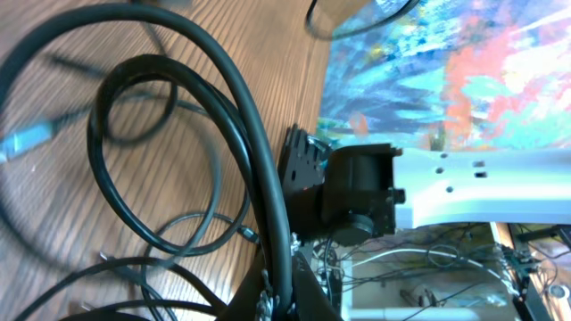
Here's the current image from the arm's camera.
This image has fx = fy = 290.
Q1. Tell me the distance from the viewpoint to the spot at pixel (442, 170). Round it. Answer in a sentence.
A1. The spot at pixel (442, 170) has a depth from the camera of 24 cm.

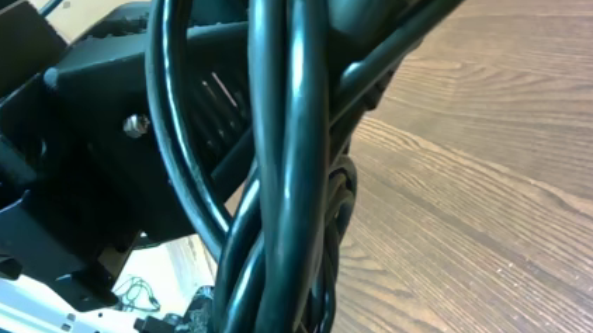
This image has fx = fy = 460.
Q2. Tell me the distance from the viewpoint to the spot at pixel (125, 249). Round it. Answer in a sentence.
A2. The spot at pixel (125, 249) has a depth from the camera of 14 cm.

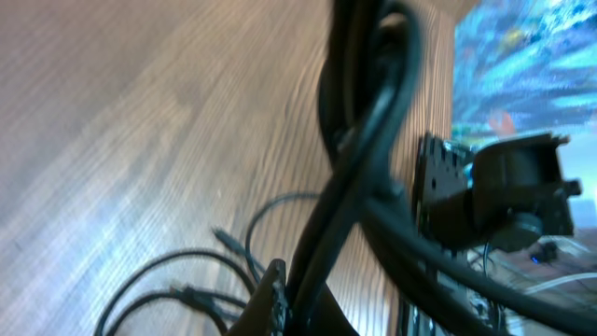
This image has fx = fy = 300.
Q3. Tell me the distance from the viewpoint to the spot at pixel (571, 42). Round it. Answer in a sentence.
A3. The spot at pixel (571, 42) has a depth from the camera of 66 cm.

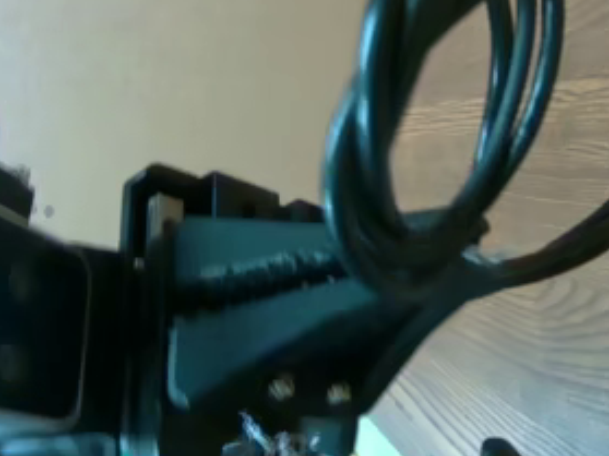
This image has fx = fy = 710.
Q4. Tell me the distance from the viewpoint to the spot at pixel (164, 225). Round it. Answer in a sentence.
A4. The spot at pixel (164, 225) has a depth from the camera of 21 cm.

